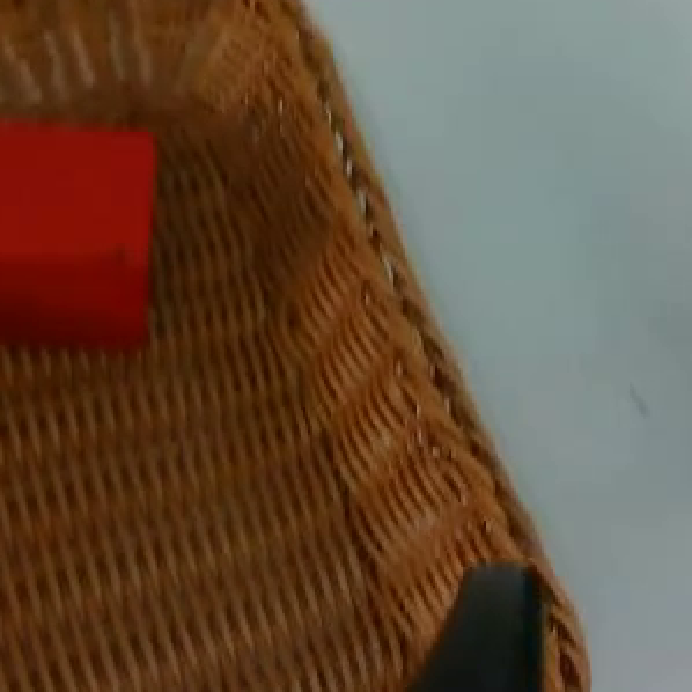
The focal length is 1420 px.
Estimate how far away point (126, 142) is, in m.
0.428
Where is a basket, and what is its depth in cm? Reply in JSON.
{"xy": [165, 568], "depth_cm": 41.6}
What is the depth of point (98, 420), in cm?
43.6
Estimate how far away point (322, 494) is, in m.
0.442
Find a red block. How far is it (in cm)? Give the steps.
Pixel: (59, 241)
Endpoints: (52, 342), (65, 127)
Size in the image = √((65 − 52)² + (342 − 127)²) = 215 px
Real size ≈ 6.6 cm
Distance = focal length × real size / size in the image = 1420 × 6.6 / 215 = 43.6 cm
